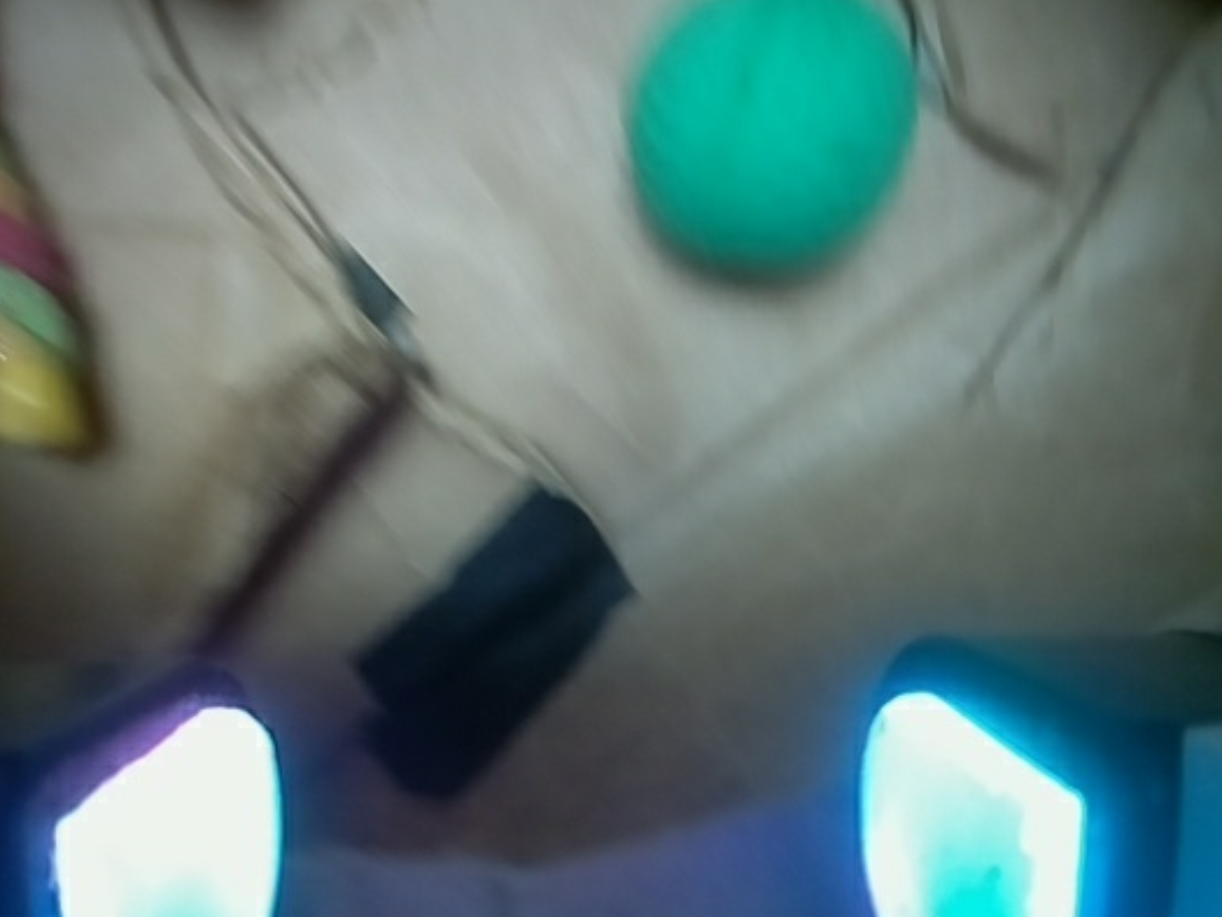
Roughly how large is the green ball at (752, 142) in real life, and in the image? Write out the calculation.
Real size ≈ 3.9 cm
Endpoints: (662, 233), (878, 17)
Size in the image = √((878 - 662)² + (233 - 17)²) = 305 px
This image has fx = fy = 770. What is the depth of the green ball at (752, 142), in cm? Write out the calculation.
Distance = focal length · real size / size in the image = 770 · 3.9 / 305 = 9.8 cm
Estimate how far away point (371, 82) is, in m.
0.127
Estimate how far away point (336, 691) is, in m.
0.135
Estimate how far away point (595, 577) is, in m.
0.134
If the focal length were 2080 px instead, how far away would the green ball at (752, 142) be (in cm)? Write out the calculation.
Distance = focal length · real size / size in the image = 2080 · 3.9 / 305 = 26.6 cm
